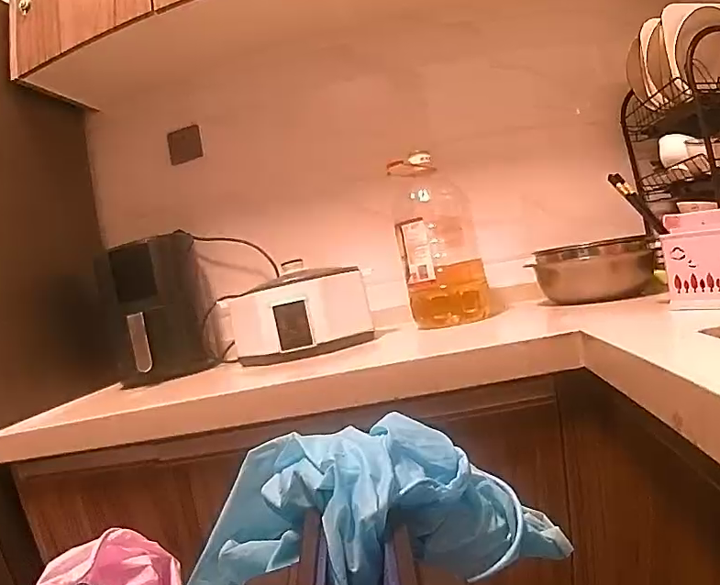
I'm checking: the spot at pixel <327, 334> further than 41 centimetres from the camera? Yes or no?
Yes.
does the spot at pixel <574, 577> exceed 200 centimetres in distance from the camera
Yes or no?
No.
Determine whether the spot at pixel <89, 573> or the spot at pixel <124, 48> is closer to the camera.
The spot at pixel <89, 573>.
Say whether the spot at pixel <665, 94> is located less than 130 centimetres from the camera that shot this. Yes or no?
Yes.
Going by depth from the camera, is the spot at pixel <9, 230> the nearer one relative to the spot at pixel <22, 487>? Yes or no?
No.
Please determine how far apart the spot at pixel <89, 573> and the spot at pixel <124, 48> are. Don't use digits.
One hundred twenty-one centimetres.
